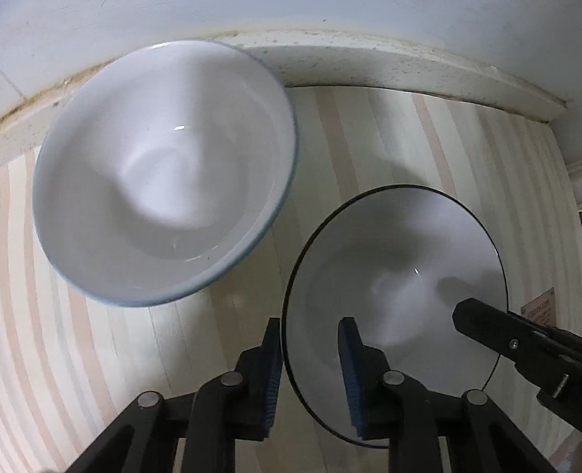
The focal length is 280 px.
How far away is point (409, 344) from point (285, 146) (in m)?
0.122

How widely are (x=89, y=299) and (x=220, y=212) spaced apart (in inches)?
4.12

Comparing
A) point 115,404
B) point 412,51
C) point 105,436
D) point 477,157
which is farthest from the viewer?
point 477,157

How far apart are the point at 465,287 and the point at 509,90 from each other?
0.830 ft

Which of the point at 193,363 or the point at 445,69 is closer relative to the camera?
the point at 193,363

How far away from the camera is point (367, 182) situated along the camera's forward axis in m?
0.183

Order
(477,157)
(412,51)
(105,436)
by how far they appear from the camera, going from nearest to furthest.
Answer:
(105,436) → (412,51) → (477,157)

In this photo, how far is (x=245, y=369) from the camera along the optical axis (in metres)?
0.078

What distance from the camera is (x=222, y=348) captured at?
0.149m

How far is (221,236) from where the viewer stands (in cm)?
16.0

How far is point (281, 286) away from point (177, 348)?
0.074m

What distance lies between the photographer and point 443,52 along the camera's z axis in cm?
17.1

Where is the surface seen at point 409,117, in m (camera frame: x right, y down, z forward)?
(0.097, -0.101, 0.201)

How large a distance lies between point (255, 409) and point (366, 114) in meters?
0.202

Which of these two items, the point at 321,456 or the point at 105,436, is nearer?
the point at 105,436

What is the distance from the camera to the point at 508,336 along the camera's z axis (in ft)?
0.295

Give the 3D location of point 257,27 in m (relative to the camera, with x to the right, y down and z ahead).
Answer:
(-0.024, -0.135, 0.141)

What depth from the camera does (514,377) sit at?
176 millimetres

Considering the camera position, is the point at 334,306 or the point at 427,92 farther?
the point at 427,92

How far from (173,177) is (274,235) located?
0.244 ft

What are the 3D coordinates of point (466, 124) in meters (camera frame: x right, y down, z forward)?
(0.167, -0.111, 0.214)

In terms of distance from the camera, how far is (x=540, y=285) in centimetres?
19.9

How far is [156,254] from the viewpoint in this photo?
15.3 centimetres
